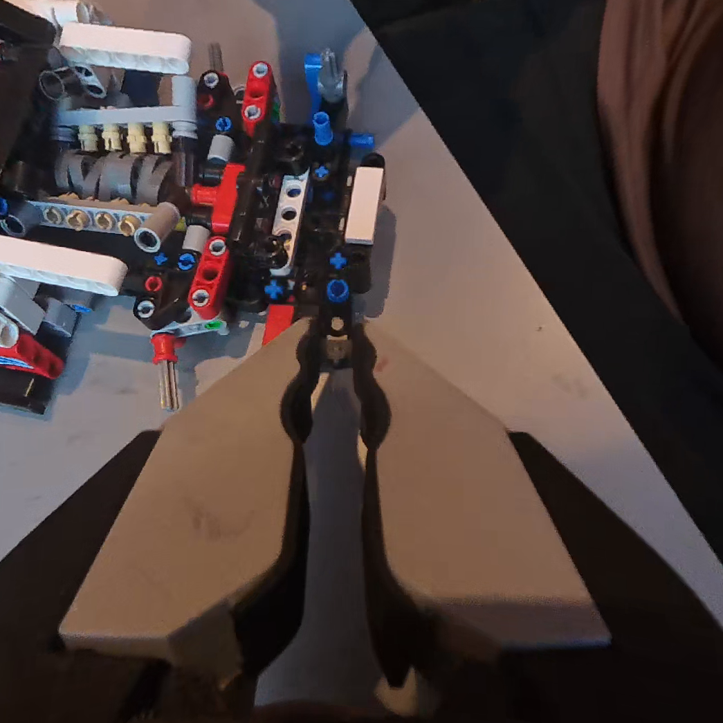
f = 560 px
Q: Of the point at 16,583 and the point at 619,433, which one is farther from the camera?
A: The point at 619,433
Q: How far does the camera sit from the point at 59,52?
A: 6.3 inches
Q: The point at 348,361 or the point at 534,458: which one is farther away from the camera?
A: The point at 348,361
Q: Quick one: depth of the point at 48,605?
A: 2.5 inches
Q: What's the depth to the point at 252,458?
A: 3.5 inches
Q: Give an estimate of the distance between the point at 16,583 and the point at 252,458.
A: 1.4 inches
